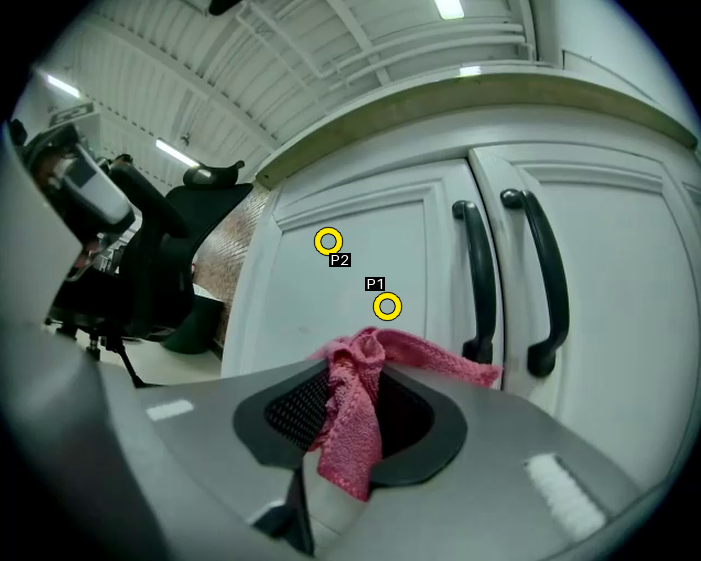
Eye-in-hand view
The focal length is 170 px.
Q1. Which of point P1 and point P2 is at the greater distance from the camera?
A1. point P2

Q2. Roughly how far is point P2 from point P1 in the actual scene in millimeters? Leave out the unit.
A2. 94

